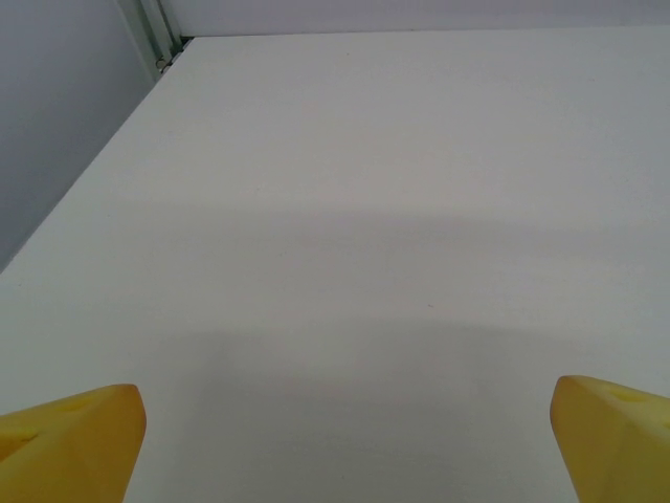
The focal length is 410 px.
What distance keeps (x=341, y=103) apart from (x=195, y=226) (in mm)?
153

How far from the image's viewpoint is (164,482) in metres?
0.147

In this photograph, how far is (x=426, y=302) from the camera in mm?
189

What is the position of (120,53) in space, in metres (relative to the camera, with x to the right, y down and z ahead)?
(-0.204, -0.191, 0.393)

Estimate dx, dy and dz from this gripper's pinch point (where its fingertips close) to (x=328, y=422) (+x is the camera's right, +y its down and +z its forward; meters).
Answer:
(-0.003, 0.031, 0.064)

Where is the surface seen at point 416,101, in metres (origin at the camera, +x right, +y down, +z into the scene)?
(0.064, -0.113, 0.308)

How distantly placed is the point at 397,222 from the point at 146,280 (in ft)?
0.446

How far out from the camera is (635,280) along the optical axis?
189 millimetres

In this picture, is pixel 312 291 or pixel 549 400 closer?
pixel 549 400

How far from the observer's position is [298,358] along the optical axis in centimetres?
17.6

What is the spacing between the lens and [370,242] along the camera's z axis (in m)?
0.216

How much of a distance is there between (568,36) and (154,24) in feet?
1.306

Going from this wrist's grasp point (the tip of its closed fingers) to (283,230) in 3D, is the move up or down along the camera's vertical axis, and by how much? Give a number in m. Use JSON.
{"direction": "up", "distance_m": 0.046}

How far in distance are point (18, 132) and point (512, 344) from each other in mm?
360

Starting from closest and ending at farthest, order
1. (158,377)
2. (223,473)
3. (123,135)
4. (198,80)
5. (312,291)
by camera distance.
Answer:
(223,473)
(158,377)
(312,291)
(123,135)
(198,80)

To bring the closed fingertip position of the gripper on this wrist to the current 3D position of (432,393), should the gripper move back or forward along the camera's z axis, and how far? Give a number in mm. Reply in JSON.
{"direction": "forward", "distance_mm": 68}

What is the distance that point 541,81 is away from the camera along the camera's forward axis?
1.034ft

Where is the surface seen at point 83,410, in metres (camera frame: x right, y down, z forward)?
(-0.047, 0.030, 0.077)

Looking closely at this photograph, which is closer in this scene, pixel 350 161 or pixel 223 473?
pixel 223 473

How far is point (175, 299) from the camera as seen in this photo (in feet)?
0.661

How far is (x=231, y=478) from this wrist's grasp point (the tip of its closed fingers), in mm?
80

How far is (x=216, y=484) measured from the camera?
145 mm

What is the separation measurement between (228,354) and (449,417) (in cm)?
9.5

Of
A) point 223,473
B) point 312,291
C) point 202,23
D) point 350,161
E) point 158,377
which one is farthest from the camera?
point 202,23

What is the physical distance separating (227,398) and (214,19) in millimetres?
407

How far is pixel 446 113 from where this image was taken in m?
0.294

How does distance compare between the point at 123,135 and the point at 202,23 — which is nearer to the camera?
the point at 123,135
